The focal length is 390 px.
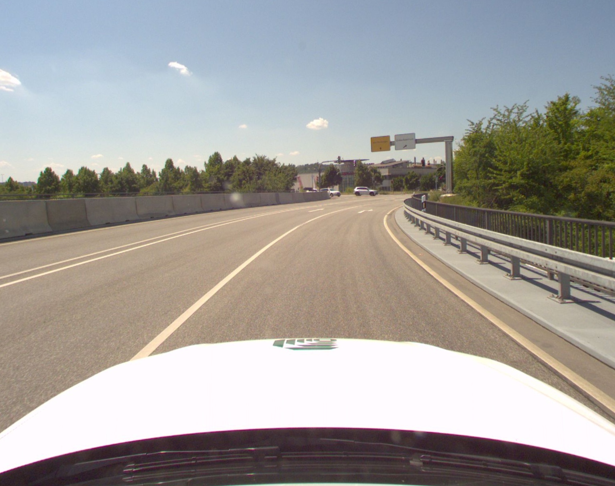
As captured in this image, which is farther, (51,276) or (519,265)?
(51,276)

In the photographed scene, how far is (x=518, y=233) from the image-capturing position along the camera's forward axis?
730 cm

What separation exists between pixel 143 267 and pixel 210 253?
2.07 meters

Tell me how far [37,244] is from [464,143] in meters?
38.3

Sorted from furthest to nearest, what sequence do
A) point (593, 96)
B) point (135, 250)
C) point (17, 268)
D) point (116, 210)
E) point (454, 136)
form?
1. point (454, 136)
2. point (593, 96)
3. point (116, 210)
4. point (135, 250)
5. point (17, 268)

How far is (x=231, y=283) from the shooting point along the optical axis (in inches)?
265

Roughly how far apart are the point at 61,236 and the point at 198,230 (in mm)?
4706

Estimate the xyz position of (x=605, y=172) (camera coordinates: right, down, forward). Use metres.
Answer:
(22.02, -5.18, 28.93)

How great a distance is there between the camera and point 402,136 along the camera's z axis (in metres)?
49.8

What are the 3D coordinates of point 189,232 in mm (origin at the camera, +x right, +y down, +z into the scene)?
(-4414, -405, 14560)

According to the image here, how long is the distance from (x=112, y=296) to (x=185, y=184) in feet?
226

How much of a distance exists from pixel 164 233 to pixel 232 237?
9.61ft

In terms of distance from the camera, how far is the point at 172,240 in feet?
40.7

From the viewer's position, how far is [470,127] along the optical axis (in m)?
38.0

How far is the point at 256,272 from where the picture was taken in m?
7.67

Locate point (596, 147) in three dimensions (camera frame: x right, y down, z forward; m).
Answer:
(23.30, -7.69, 31.34)

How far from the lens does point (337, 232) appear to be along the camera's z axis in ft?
48.4

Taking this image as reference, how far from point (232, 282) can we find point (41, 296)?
9.29 feet

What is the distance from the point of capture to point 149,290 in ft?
20.5

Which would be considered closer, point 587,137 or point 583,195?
point 583,195

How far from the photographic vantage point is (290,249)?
34.2ft

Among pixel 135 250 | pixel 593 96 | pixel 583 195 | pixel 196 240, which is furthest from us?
pixel 593 96

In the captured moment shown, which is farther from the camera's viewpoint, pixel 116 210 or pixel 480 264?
pixel 116 210
